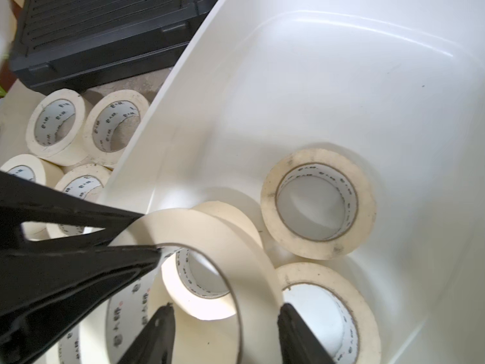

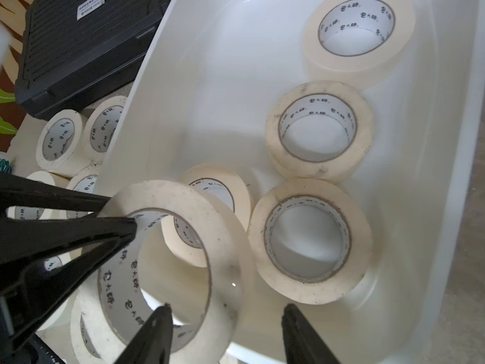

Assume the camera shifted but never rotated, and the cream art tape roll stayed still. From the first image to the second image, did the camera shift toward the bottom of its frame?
no
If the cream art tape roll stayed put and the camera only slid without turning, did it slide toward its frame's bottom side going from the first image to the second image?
no
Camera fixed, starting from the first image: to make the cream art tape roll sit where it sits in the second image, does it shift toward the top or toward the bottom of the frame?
toward the bottom
